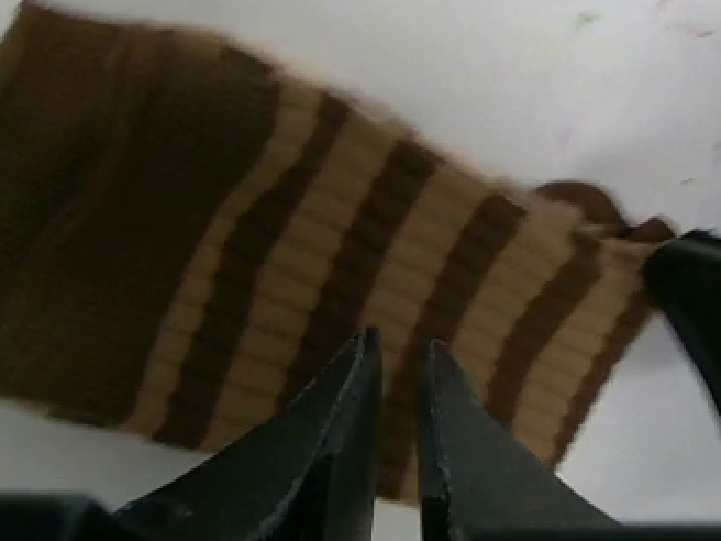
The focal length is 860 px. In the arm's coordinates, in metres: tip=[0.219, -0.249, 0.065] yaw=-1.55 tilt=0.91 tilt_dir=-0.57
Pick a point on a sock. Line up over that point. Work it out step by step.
Sock: pixel (238, 249)
Where the gripper would land: (300, 314)
Offset right in the picture ~ -0.015 m
Offset up in the picture ~ 0.014 m
Picture right, in the arm's axes = (cos(yaw), sin(yaw)) = (cos(-1.55), sin(-1.55)) = (0.021, -1.000)
Picture up, in the arm's axes = (-sin(yaw), cos(yaw)) = (1.000, 0.021)
Move = offset right * picture right + offset up * picture up = -0.015 * (0.021, -1.000) + 0.014 * (1.000, 0.021) = (0.014, 0.015) m
Target = tip + move = (0.219, -0.249) + (0.014, 0.015) = (0.233, -0.234) m
Length of the move = sqrt(0.014**2 + 0.015**2) = 0.021 m
Already lined up (within 0.02 m)? 0.021 >= 0.02, so no
